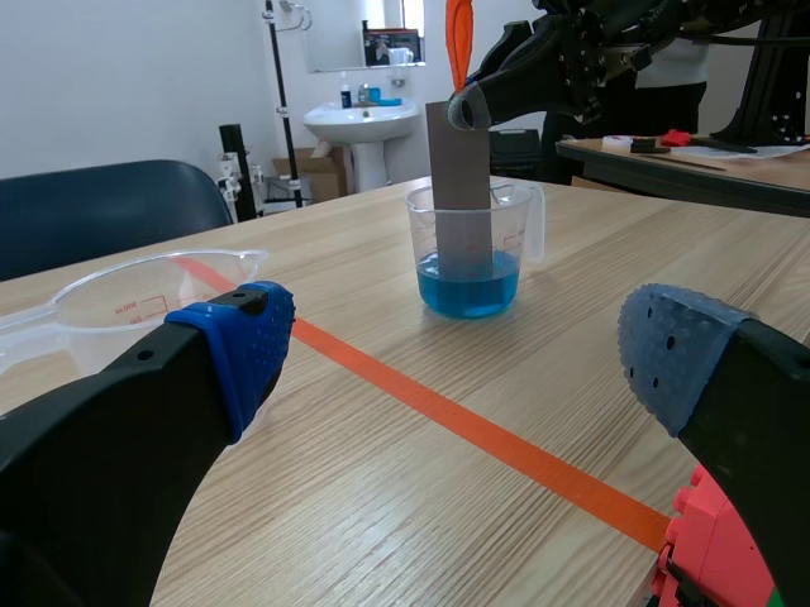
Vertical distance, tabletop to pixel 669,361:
11.8 centimetres
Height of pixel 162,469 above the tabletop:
11.6 centimetres
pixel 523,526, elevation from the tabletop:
0.0 centimetres
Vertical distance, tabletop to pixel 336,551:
0.0 centimetres
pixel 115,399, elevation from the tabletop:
13.3 centimetres
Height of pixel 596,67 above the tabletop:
16.7 centimetres
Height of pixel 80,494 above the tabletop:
12.6 centimetres
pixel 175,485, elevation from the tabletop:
11.1 centimetres
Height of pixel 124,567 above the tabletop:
11.0 centimetres
